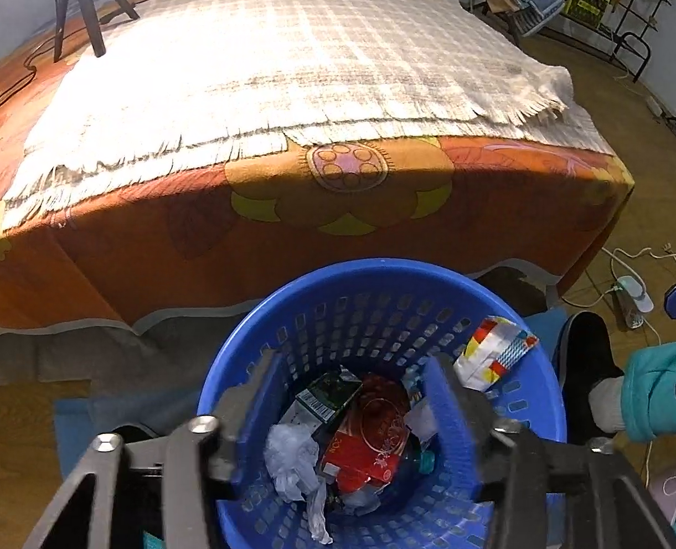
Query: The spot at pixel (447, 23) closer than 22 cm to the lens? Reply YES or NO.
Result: NO
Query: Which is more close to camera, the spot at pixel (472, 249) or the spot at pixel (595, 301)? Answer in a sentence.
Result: The spot at pixel (472, 249) sits closer.
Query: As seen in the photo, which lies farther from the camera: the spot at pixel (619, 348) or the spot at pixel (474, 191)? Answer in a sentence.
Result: The spot at pixel (619, 348) sits farther back.
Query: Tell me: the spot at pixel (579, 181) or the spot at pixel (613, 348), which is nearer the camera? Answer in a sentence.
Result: The spot at pixel (579, 181) sits closer.
